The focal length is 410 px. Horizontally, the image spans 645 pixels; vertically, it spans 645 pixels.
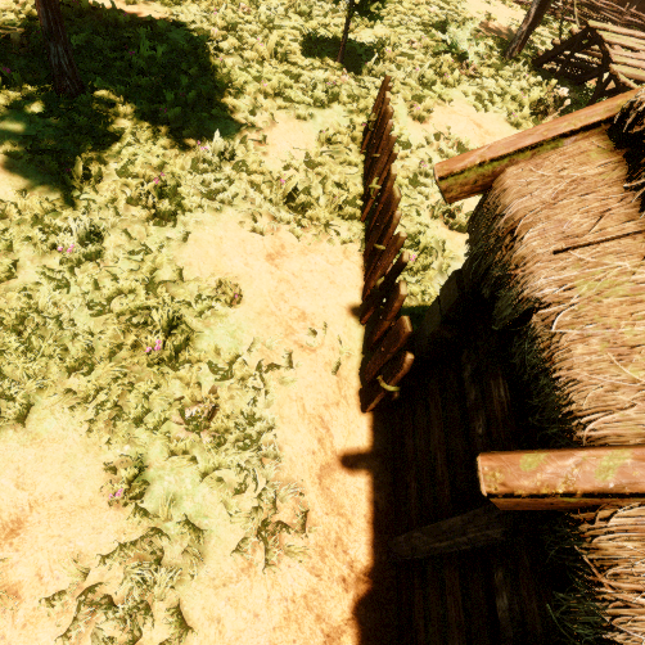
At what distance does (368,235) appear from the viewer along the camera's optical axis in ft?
21.4

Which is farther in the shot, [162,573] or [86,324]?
[86,324]

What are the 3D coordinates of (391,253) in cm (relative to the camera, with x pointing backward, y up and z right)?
(-512, 86, 83)

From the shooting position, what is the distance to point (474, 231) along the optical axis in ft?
10.2

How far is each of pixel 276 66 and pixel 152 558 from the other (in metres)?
8.65

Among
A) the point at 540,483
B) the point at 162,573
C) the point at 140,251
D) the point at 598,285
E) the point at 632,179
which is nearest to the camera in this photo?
the point at 540,483

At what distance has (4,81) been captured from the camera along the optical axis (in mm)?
5716

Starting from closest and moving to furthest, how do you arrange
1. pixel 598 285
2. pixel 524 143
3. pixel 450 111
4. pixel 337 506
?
pixel 598 285 < pixel 524 143 < pixel 337 506 < pixel 450 111

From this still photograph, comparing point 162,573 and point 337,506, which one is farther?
point 337,506

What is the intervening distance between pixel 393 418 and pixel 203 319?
2732 mm

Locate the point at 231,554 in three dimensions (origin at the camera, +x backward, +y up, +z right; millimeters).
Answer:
(-3966, -2191, -874)

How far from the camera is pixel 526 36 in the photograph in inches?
468

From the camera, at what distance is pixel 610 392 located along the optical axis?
5.94 feet

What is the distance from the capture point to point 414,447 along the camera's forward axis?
4614 mm

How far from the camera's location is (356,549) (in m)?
4.59

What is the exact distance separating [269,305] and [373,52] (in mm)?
8024

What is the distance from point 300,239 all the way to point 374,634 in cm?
489

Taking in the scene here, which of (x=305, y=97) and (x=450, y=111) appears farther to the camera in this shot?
(x=450, y=111)

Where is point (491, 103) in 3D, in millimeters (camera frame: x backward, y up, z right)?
(-9294, 4953, 3775)

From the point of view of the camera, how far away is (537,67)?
11.2 m

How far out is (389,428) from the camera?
17.8 ft

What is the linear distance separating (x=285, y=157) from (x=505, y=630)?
6.73 m

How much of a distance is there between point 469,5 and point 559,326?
16776 mm
